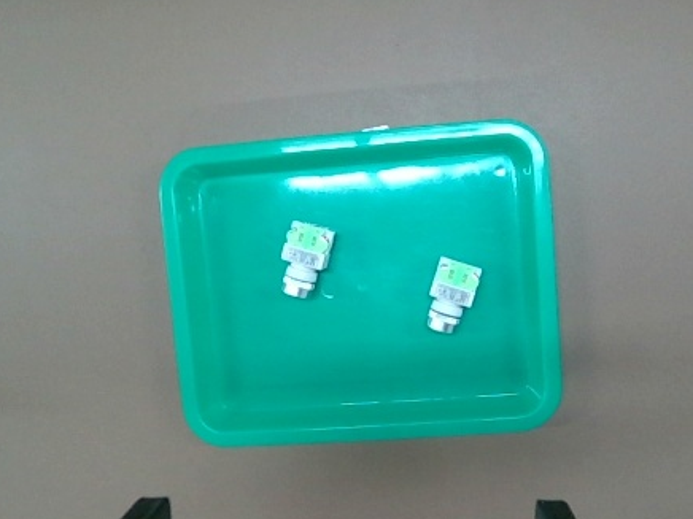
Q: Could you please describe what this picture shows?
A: Two small white and light green parts with silvery ends lie in a green tray on a plain greyish-brown surface, with two dark gripper tips at the bottom edge.
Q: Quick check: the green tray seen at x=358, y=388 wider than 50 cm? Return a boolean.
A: false
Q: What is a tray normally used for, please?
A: Holding or carrying items
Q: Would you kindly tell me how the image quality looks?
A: Slightly soft, with bright glare spots
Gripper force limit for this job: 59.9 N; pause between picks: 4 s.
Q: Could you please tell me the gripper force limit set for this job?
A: The gripper force limit is 59.9 N.
